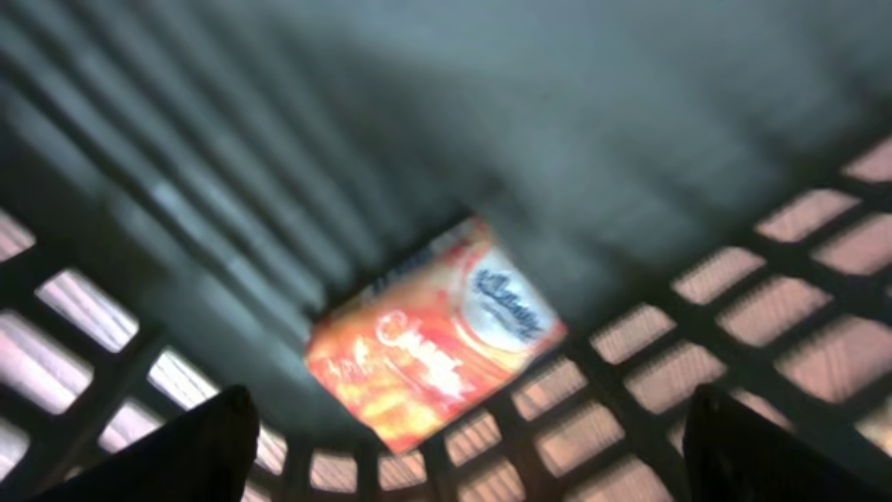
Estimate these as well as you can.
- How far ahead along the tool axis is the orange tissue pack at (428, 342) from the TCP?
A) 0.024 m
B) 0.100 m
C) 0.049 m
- C) 0.049 m
